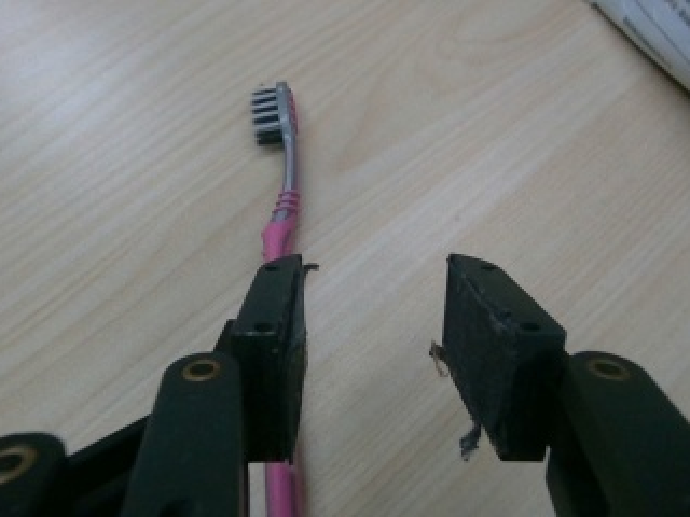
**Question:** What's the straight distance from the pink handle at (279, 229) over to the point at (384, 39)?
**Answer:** Around 0.105 metres

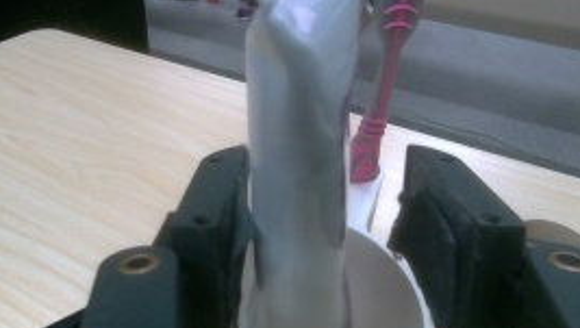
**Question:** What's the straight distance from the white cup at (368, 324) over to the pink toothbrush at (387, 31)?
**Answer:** Around 0.098 metres

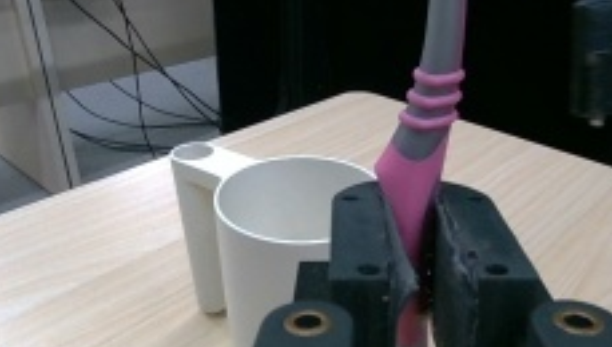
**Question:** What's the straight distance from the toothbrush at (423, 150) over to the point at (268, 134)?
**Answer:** Around 0.477 metres

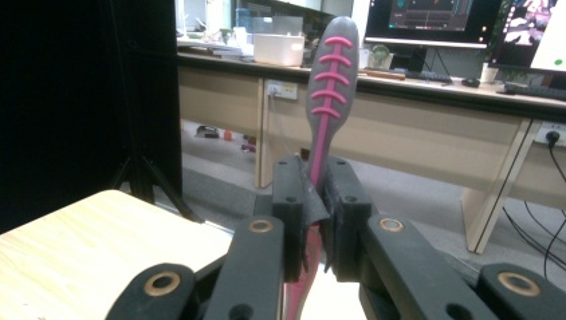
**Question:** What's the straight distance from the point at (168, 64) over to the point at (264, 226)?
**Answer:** Around 1.239 metres

